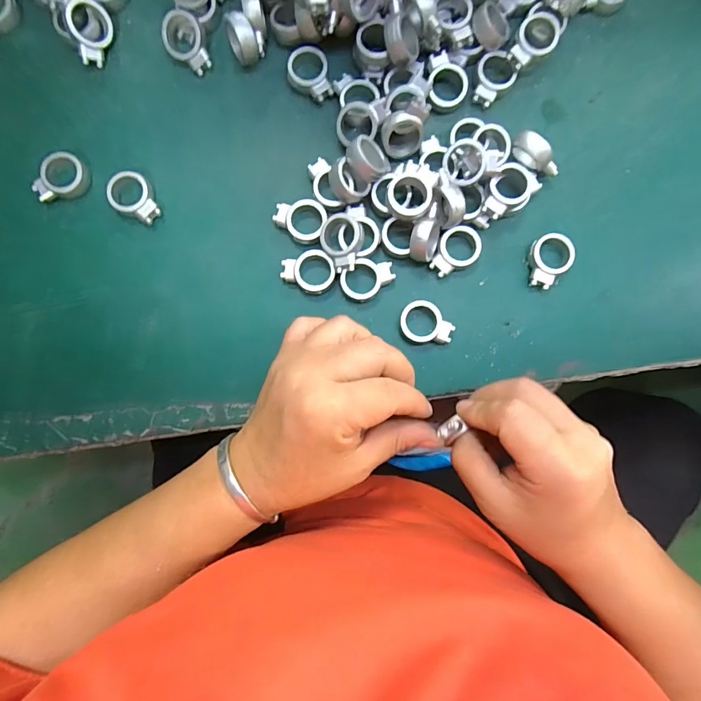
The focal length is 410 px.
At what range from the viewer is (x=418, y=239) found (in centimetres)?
24.5

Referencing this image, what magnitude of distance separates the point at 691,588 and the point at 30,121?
0.490 metres

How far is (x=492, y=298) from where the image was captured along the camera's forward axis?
0.876 feet

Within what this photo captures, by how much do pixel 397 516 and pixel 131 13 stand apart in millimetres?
394

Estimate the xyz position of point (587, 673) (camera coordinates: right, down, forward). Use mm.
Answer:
(101, 137, 176)

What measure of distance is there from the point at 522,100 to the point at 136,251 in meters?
0.272

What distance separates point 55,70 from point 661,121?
399 millimetres

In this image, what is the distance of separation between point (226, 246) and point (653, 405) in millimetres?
463

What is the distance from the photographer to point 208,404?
263 millimetres

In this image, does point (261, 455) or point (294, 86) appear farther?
point (294, 86)

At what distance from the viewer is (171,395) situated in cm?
26.3

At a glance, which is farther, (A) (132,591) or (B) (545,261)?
(B) (545,261)

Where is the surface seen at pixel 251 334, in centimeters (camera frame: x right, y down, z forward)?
(-6.3, -1.0, 26.5)

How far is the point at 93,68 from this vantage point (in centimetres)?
26.8

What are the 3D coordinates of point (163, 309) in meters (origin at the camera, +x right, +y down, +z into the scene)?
(-0.120, -0.026, 0.265)

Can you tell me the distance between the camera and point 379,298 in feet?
0.876

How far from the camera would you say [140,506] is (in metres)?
0.234

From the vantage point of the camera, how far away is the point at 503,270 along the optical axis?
0.269 meters

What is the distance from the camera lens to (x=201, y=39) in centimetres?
26.0

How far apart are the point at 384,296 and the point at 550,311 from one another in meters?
0.108
